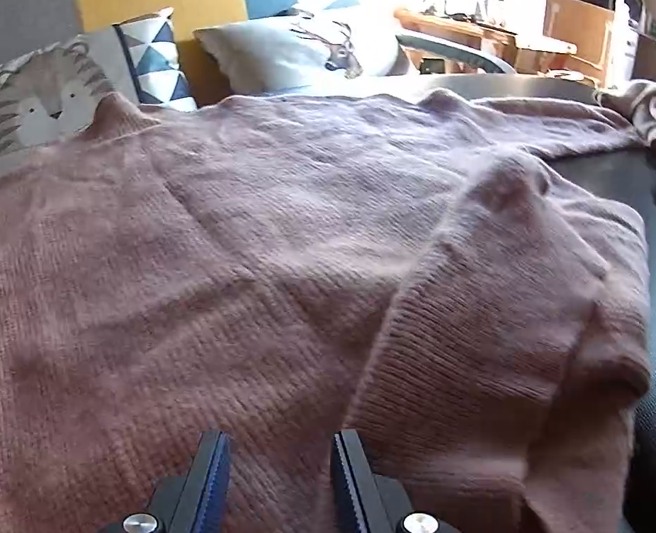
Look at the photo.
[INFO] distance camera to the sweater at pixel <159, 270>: 198 millimetres
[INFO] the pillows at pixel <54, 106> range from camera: 649 millimetres
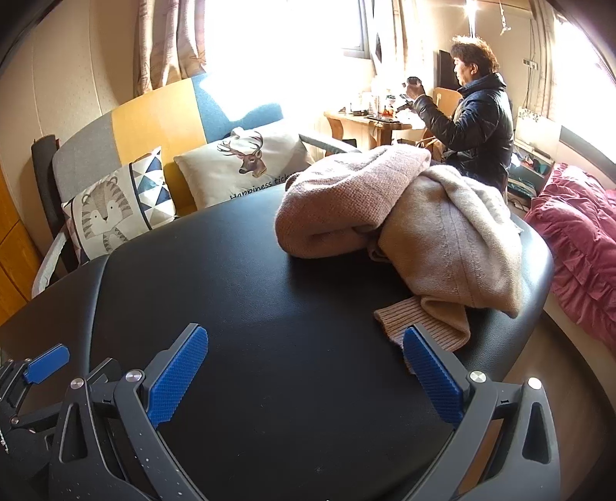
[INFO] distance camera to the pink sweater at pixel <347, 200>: 270 millimetres
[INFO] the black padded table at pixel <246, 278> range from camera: 334 millimetres
